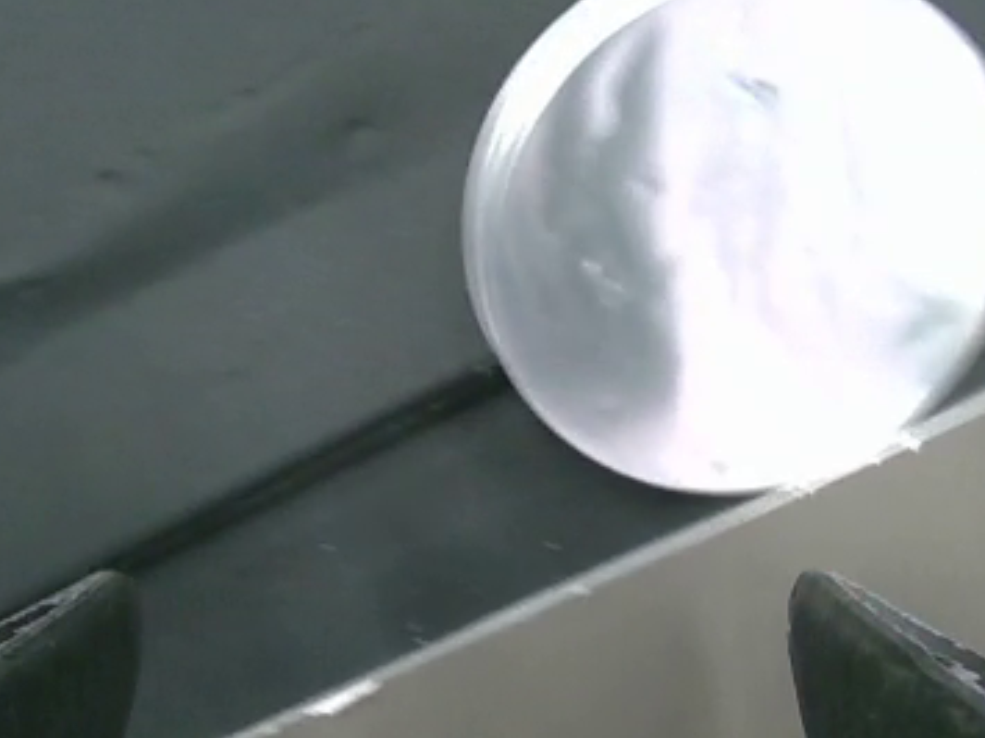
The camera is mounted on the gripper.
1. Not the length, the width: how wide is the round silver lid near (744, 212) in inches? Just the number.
3.4
